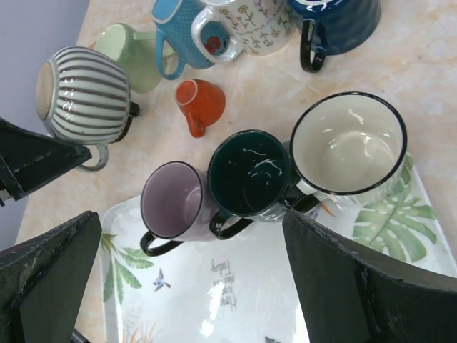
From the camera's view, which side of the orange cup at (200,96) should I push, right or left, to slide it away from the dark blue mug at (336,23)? right
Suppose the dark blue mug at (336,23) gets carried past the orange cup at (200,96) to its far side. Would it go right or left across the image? left
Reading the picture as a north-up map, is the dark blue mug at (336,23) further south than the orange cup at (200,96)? no
